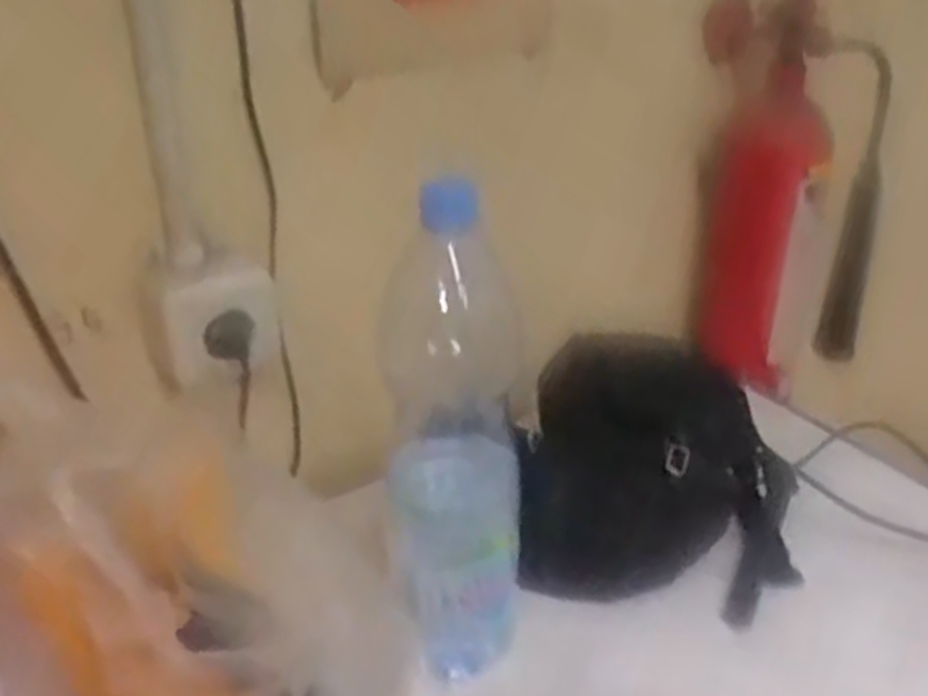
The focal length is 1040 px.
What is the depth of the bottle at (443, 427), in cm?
61.1
